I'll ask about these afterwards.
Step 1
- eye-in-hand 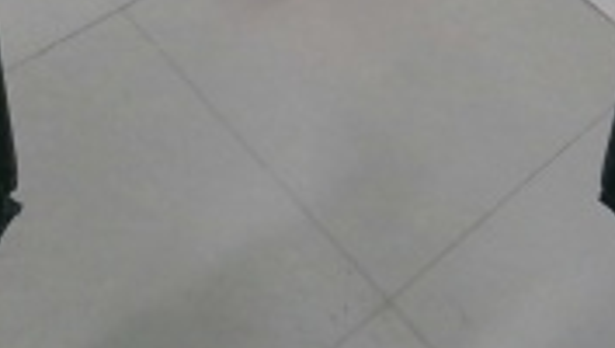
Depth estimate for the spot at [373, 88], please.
17.5 centimetres
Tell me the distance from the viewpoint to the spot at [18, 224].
14.7 centimetres
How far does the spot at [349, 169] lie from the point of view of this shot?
16.4 centimetres
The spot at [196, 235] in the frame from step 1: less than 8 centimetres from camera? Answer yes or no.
no
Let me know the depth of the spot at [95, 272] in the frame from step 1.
14.4 centimetres
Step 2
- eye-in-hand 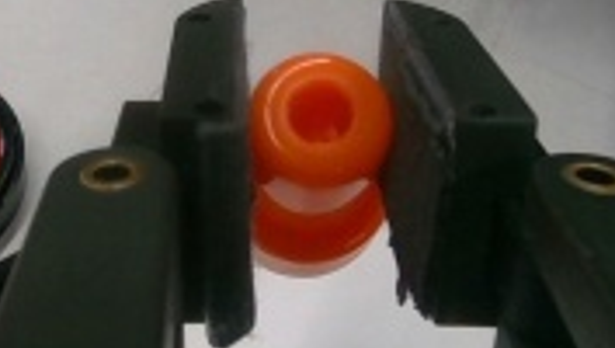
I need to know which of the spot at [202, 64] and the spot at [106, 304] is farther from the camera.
the spot at [202, 64]
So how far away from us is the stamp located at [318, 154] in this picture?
10.0 centimetres
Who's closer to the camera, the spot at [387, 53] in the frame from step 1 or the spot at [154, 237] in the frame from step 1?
the spot at [154, 237] in the frame from step 1
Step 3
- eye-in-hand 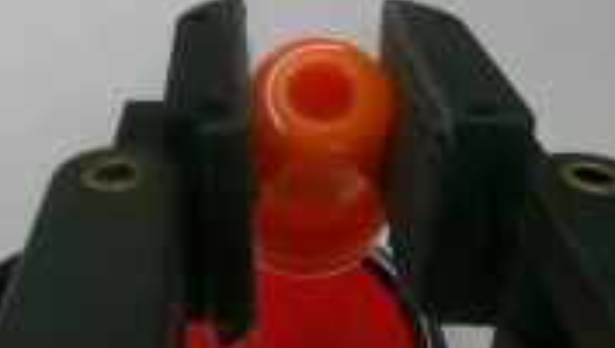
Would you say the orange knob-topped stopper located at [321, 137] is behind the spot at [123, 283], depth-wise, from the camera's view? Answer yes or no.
yes
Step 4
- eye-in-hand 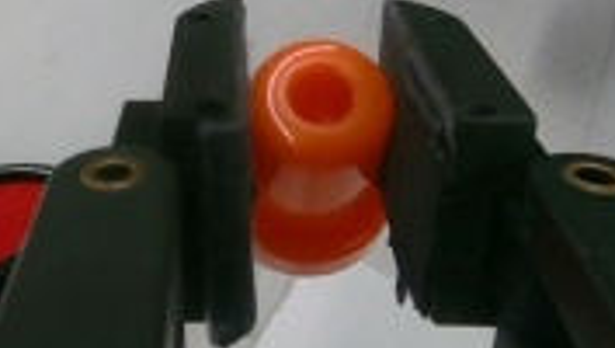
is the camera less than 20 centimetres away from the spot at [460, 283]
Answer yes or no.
yes
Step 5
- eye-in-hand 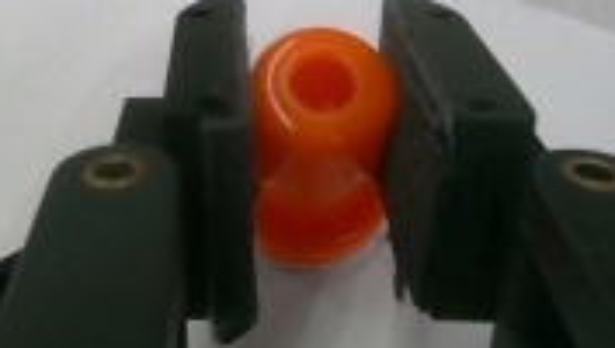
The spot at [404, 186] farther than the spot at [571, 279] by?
2.5 centimetres
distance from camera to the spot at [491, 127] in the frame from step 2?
8.2 centimetres
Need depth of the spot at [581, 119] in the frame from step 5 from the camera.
13.1 centimetres
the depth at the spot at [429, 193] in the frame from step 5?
8.4 centimetres
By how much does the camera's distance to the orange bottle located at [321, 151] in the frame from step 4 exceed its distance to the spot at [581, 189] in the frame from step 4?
2.1 centimetres
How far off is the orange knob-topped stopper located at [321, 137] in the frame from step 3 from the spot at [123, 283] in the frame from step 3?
4.2 centimetres
